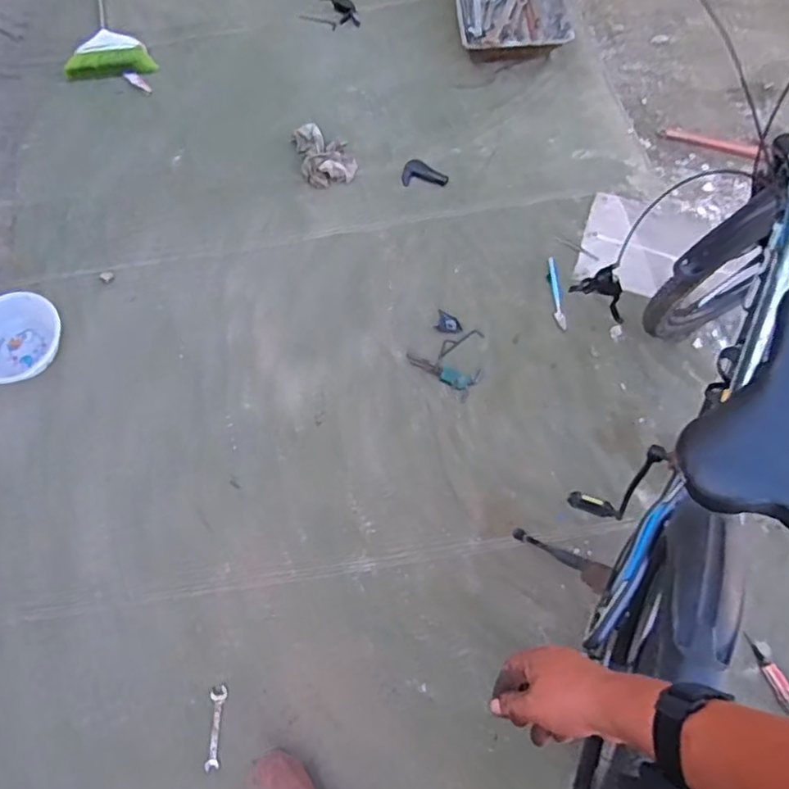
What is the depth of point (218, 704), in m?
1.169
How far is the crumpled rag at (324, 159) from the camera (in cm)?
161.1
